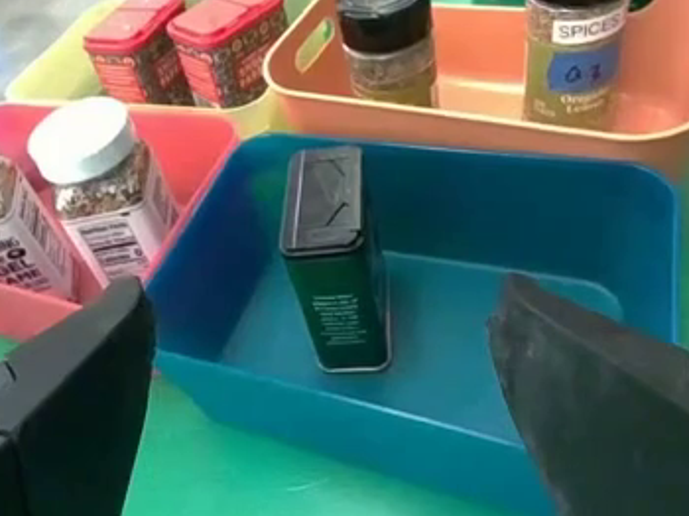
Does the left side of the frame lie nearer to the pink bin located at (x=187, y=134) than the right side does?

Yes

If this photo were rotated 180 degrees, would the yellow bin located at (x=62, y=77) end up right of centre?

Yes

Tapping the orange bin located at (x=682, y=32) on its left edge sends it which way, toward the centre or away from the centre of the image?

Away from the centre

